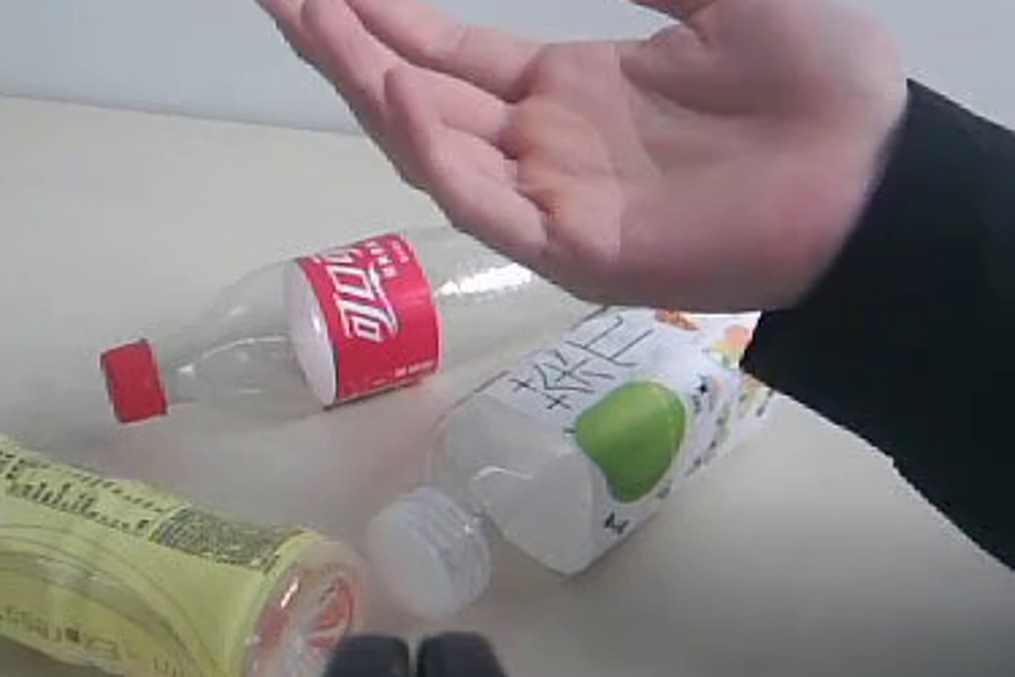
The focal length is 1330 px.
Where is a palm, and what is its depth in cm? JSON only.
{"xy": [688, 163], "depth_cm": 31.8}
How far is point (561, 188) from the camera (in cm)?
32.3
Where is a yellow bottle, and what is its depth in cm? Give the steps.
Pixel: (93, 570)
Edge pixels: (42, 652), (111, 481)
Span in the image = sqrt((111 - 42)^2 + (652 - 481)^2) = 184 px
Physical span: about 5.8 cm
Distance = focal length * physical span / span in the image = 1330 * 5.8 / 184 = 41.9 cm
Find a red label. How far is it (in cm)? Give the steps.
Pixel: (369, 285)
Edge pixels: (356, 245), (396, 386)
Span in the image = sqrt((396 - 356)^2 + (386 - 245)^2) = 147 px
Physical span: about 6.1 cm
Distance = focal length * physical span / span in the image = 1330 * 6.1 / 147 = 55.2 cm
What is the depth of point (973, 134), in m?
0.304
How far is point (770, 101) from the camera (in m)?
0.310
